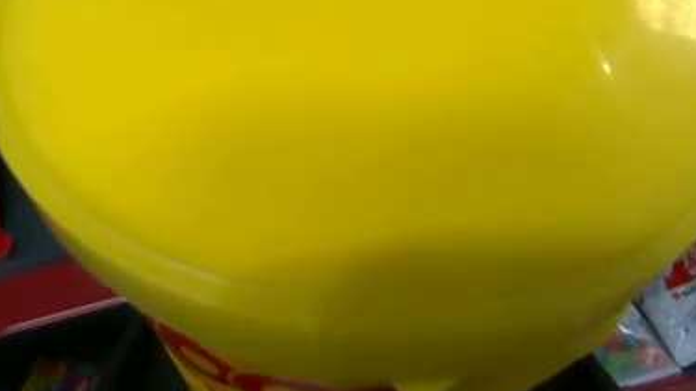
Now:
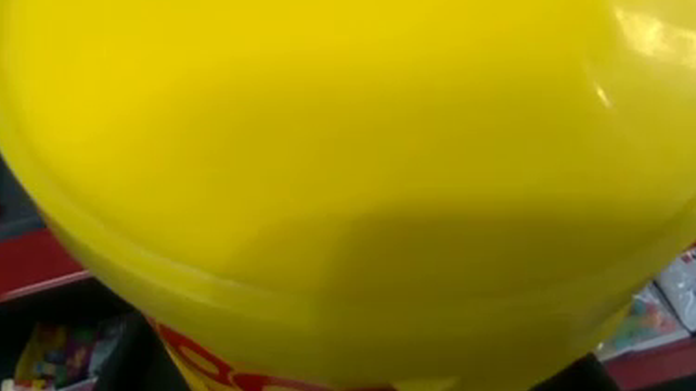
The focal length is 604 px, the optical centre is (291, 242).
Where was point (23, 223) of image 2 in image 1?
[36, 260]
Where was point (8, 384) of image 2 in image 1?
out of view
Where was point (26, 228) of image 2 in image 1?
[40, 264]
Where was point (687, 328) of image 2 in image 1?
[679, 364]
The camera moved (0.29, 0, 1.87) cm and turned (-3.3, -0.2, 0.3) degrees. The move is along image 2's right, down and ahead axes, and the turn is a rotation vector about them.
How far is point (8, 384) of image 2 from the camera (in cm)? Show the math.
In image 1: out of view, so can't triangulate
Depth ≈ 78.2 cm
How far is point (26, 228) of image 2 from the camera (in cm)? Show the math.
In image 1: (40, 264)
Lens distortion: small
With the camera's turn undone = (40, 264) rotated by (3.3, 0.2, -0.3) degrees = (43, 230)
Shift in x = 43 - 26 = 17 px
Pixels from centre = 43 - 291 = -248 px
Depth = (focal length * move right - pixels from centre * move ahead) / shift = (604 * 0.29 - (-248) * 1.87) / 17 = (175.16 - (-463.76)) / 17 = 638.92 / 17 = 37.6 cm
